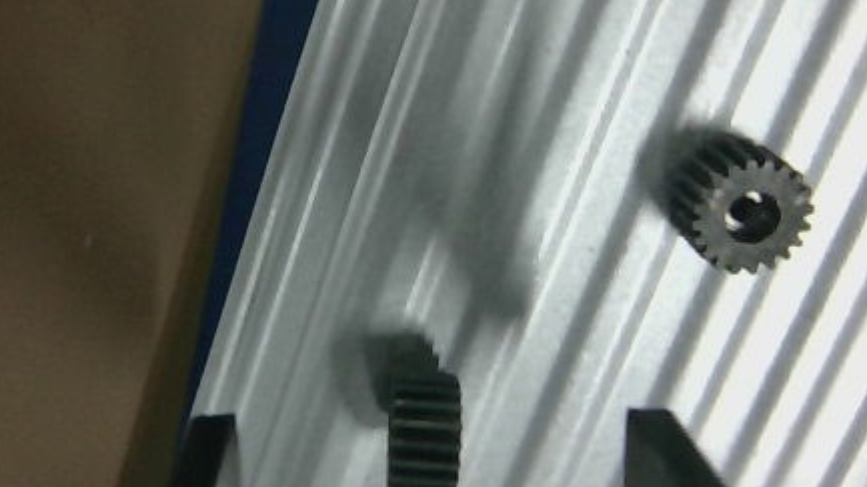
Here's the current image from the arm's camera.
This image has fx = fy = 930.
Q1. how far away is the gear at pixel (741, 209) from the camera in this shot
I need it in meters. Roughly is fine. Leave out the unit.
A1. 0.16

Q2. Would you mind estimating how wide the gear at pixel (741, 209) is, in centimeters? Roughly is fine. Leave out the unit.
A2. 2

